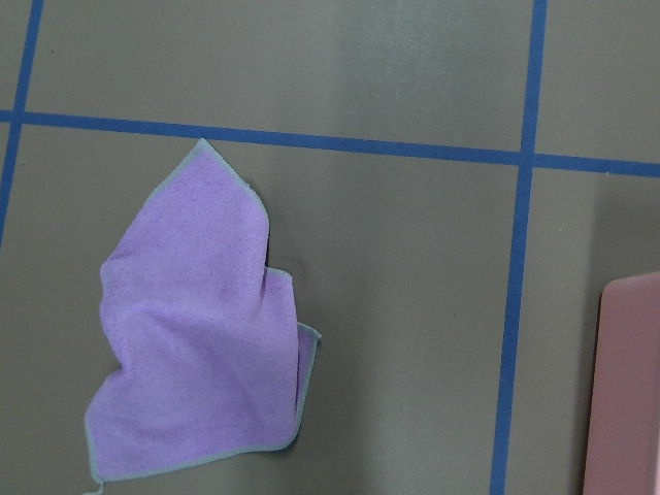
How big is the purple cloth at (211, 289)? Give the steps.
True size ≈ 22.7 cm
Edge pixels: (193, 464), (225, 162)
Size in the image = √((225 - 193)² + (464 - 162)²) = 304 px
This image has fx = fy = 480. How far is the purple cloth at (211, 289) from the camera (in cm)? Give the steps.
Depth = focal length × true size / size in the image = 480 × 22.7 / 304 = 35.8 cm
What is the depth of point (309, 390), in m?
0.351
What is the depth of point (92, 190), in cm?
37.5
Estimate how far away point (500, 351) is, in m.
0.338
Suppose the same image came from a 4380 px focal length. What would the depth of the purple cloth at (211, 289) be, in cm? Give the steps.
Depth = focal length × true size / size in the image = 4380 × 22.7 / 304 = 327.1 cm
